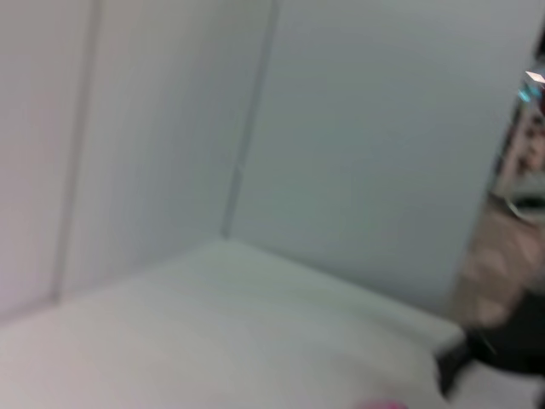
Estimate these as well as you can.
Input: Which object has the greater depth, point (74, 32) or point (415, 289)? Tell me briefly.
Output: Probably point (415, 289).
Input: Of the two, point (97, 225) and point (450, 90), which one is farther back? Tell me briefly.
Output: It would be point (450, 90).
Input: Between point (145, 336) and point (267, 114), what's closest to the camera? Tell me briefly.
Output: Point (145, 336) is closest.
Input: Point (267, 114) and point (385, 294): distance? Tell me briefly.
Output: 14.6 inches or so.
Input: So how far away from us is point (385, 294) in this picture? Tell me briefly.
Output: Roughly 35.3 inches from the viewpoint.
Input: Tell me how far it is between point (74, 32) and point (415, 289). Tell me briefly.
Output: roughly 25.9 inches
